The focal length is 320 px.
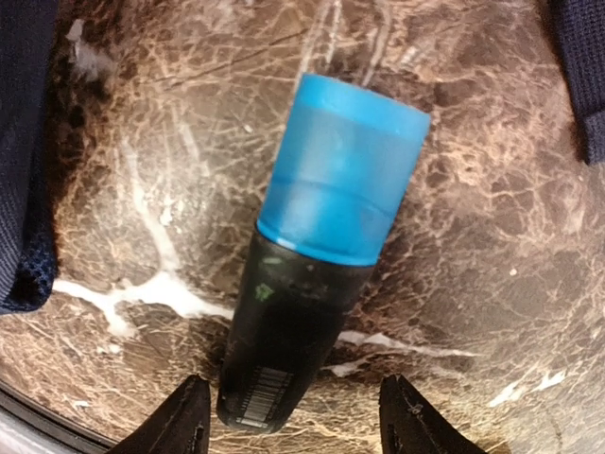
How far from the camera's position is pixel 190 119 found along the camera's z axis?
0.222 feet

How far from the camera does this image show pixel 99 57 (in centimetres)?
6.1

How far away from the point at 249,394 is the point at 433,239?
2.55 inches

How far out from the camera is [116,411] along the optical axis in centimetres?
11.3

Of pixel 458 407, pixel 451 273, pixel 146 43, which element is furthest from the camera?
pixel 458 407

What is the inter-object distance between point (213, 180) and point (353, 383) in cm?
7.8

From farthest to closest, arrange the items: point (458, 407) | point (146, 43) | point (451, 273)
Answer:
point (458, 407), point (451, 273), point (146, 43)

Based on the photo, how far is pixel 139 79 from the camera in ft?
0.209

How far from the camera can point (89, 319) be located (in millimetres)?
92

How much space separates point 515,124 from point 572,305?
0.075m

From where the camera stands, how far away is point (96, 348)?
3.82 inches

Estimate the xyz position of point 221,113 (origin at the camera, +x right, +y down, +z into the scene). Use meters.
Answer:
(-0.016, -0.025, 0.067)

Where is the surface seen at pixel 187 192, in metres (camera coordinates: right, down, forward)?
(-0.025, -0.008, 0.074)

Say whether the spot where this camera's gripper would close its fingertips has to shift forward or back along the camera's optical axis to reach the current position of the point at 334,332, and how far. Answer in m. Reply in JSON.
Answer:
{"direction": "back", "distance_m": 0.022}

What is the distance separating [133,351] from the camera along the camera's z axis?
9.6cm

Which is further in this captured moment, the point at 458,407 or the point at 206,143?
the point at 458,407

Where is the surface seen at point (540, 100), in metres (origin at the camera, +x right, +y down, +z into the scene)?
(0.063, -0.033, 0.062)

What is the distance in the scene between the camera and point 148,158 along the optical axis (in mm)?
71

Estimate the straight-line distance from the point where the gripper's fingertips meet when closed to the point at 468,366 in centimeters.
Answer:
6.2

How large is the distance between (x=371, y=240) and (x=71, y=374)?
0.431 ft

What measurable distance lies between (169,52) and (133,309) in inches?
2.87

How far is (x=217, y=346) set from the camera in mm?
93

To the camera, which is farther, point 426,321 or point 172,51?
point 426,321

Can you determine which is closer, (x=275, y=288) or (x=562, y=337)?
(x=275, y=288)

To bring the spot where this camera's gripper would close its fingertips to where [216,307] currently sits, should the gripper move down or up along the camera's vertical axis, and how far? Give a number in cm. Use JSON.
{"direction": "up", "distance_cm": 3.0}

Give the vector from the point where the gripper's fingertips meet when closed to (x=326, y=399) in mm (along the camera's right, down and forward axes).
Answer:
(11, 8, 8)

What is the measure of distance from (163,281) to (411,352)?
7.8 cm
